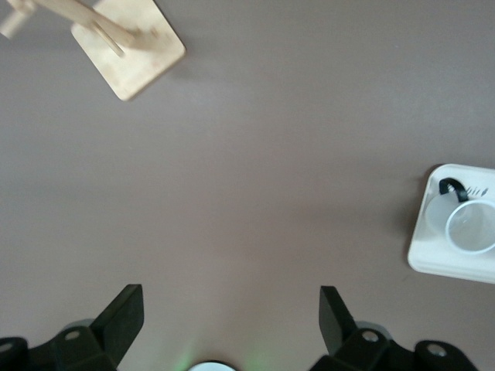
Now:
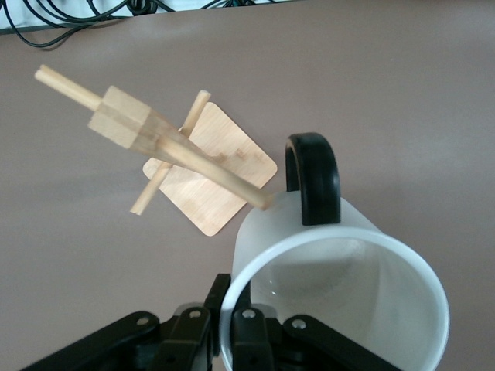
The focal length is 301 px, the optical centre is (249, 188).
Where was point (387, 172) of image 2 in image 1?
[280, 71]
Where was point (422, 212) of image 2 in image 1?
[303, 113]
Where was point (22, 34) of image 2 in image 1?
out of view
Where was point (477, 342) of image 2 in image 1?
[323, 227]
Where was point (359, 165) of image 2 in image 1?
[256, 60]
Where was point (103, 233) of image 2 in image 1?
[38, 83]
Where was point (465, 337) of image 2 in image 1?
[314, 221]
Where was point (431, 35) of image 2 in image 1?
out of view
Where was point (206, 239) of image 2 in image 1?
[120, 103]
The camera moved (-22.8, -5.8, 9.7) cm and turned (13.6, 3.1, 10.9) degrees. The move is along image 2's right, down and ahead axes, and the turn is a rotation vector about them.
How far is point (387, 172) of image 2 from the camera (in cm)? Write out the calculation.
In image 1: (280, 71)
Lens distortion: small
Corrected for the turn = (280, 71) rotated by (-13.6, -3.1, -10.9) degrees = (248, 145)
Parallax in x = 248 - 387 = -139 px
Pixels from centre = 248 - 249 = -1 px
Depth = (focal length × move right - pixels from centre × move ahead) / parallax = (301 × (-22.8) - (-1) × 9.7) / (-139) = (-6862.8 - (-9.7)) / (-139) = -6853.1 / (-139) = 49.3 cm
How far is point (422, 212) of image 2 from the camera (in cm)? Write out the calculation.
In image 1: (303, 113)
Lens distortion: small
Corrected for the turn = (303, 113) rotated by (-13.6, -3.1, -10.9) degrees = (277, 179)
Parallax in x = 277 - 422 = -145 px
Pixels from centre = 277 - 249 = 28 px
Depth = (focal length × move right - pixels from centre × move ahead) / parallax = (301 × (-22.8) - 28 × 9.7) / (-145) = (-6862.8 - 271.6) / (-145) = -7134.4 / (-145) = 49.2 cm
